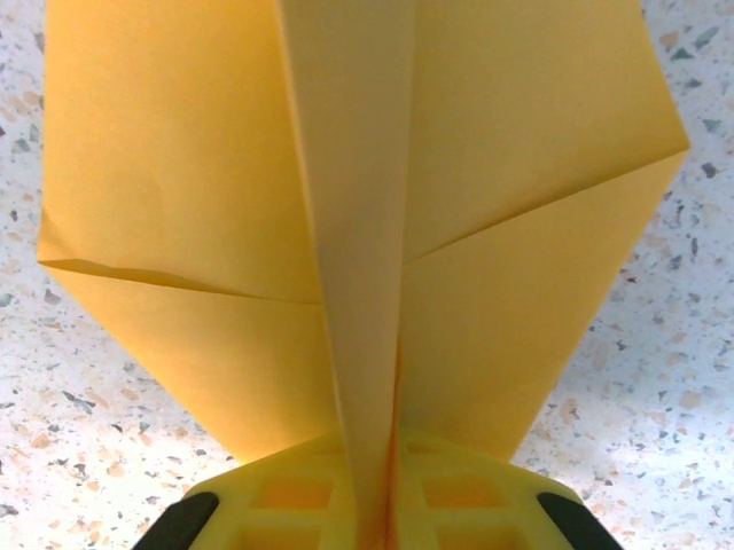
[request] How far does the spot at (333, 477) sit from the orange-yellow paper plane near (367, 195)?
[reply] roughly 43 millimetres
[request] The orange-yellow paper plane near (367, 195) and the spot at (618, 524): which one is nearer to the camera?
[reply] the orange-yellow paper plane near (367, 195)
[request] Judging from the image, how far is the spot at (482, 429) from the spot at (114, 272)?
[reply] roughly 76 millimetres
